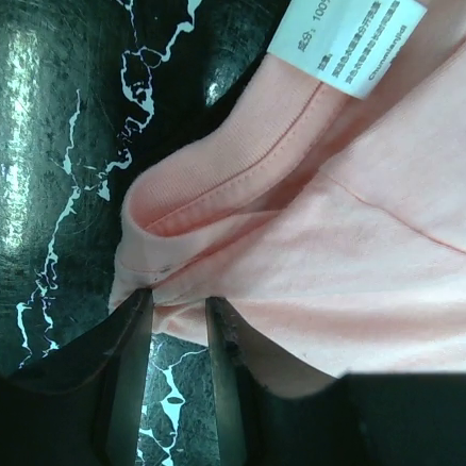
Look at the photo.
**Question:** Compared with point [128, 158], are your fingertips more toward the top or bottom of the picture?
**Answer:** bottom

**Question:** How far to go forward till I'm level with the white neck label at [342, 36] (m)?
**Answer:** 0.029 m

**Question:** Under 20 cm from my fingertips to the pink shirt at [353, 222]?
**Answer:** yes

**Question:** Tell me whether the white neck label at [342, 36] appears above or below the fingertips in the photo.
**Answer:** above

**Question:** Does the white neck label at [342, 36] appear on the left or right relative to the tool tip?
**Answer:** right

